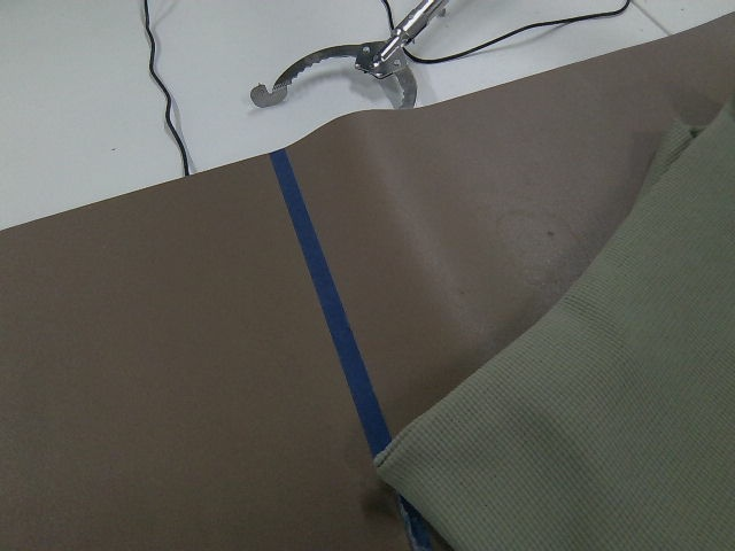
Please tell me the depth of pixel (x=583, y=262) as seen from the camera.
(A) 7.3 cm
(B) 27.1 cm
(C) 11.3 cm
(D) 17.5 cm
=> B
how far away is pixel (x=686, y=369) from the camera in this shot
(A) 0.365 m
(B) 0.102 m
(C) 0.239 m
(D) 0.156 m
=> C
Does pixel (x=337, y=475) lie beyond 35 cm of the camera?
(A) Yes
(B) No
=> B
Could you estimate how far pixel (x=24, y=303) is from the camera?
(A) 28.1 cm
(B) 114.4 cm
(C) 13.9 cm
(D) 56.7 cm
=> A
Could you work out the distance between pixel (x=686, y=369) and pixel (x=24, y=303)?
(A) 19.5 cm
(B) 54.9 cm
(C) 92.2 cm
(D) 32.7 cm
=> D
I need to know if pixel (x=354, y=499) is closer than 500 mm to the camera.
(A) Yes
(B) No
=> A
